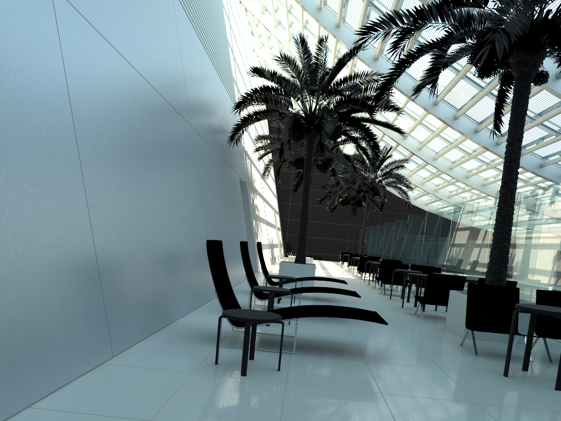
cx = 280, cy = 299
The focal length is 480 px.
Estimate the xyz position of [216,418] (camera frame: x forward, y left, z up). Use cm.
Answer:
(319, 43, -80)

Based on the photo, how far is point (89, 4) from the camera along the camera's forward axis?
191 inches

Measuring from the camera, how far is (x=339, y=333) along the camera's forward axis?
6.73 meters

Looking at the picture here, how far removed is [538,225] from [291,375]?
22.4ft

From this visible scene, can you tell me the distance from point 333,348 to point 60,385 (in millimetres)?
3146

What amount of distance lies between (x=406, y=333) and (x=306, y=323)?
5.01ft

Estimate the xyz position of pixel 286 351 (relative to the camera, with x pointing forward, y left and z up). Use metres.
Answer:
(5.35, -0.07, -0.58)

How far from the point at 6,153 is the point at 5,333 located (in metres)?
1.21

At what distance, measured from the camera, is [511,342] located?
504 centimetres

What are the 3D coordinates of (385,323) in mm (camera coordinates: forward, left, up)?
(5125, -1126, -260)

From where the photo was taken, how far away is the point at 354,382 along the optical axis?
4356 mm

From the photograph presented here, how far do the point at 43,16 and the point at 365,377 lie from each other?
4146 mm

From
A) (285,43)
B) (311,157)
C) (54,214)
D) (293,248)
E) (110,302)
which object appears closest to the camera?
(54,214)

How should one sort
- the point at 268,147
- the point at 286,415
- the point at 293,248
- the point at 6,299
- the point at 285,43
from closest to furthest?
the point at 6,299
the point at 286,415
the point at 268,147
the point at 285,43
the point at 293,248

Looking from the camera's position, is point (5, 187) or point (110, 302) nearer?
point (5, 187)

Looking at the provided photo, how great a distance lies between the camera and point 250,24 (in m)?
29.1

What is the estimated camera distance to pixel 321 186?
3464 cm

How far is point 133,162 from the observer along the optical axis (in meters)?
5.61

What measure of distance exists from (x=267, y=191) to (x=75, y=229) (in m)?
23.8

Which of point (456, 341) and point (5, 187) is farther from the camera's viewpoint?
point (456, 341)

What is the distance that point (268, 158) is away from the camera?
105 feet

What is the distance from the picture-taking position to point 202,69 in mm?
10982

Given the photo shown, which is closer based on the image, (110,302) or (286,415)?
(286,415)
